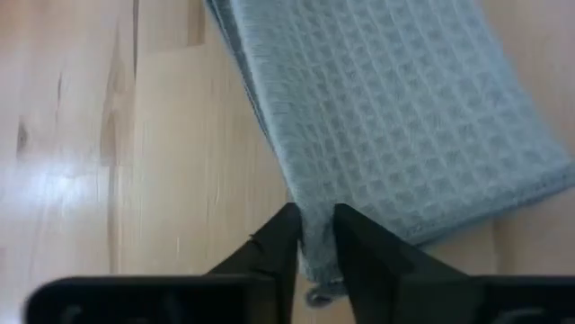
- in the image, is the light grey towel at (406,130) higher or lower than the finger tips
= higher
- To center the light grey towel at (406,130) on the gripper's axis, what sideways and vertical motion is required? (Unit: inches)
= right 1.4 and up 1.1
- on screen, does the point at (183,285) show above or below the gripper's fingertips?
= below
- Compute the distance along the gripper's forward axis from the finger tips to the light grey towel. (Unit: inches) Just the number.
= 0.7
